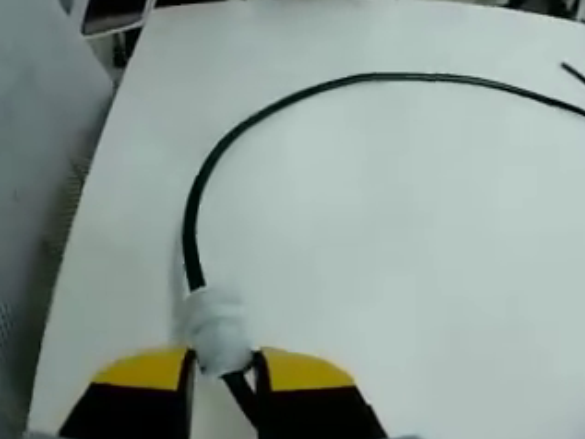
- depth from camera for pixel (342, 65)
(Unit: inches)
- Roughly 13 inches.
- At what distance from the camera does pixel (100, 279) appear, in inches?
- Roughly 7 inches.
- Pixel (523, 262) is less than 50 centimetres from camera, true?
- Yes.
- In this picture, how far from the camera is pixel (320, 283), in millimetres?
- Roughly 176 millimetres.
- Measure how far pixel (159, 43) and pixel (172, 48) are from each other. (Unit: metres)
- Roughly 0.03 metres.
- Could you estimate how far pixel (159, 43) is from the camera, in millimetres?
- Roughly 372 millimetres.
